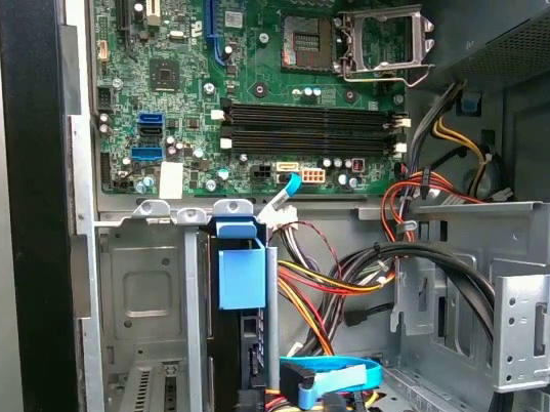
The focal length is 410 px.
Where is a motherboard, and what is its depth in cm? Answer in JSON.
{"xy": [224, 97], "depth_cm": 28.5}
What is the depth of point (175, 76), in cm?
29.5
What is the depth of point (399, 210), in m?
0.330
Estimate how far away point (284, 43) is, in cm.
30.9
